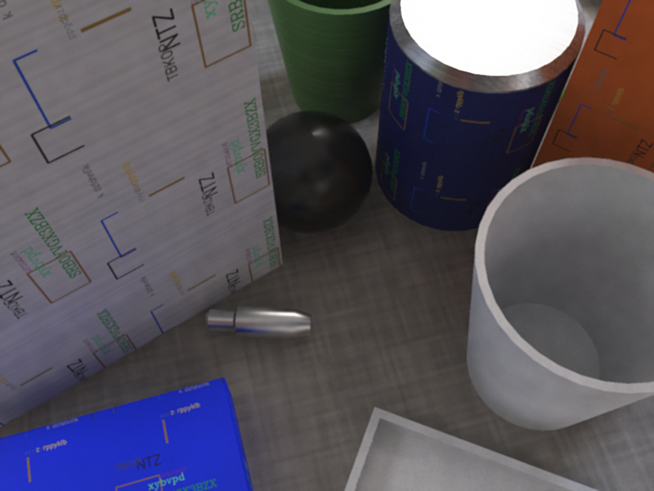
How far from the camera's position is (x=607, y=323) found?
0.310 metres

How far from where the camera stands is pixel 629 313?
295 mm

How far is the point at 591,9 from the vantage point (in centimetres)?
42.5

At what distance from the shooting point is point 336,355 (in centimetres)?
32.5

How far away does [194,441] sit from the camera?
28.0 centimetres

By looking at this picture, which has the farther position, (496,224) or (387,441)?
(387,441)

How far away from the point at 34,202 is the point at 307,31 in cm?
15.2

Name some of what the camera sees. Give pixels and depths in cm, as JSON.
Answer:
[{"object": "cup", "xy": [565, 294], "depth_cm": 32.1}, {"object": "can", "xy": [468, 101], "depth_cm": 26.6}]

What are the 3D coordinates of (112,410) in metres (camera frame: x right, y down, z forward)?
(-0.084, 0.065, 0.286)

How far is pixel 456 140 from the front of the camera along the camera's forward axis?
0.288 m

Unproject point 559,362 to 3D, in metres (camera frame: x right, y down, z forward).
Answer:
(0.102, 0.051, 0.319)

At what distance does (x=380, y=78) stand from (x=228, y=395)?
17.1cm

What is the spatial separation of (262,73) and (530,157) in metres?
0.161

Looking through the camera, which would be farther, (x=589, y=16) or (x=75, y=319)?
(x=589, y=16)

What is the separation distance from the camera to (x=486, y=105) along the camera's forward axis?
0.875 ft

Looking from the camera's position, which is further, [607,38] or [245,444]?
[245,444]

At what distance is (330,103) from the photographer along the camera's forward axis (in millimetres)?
367

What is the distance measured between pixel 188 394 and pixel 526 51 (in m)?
0.183
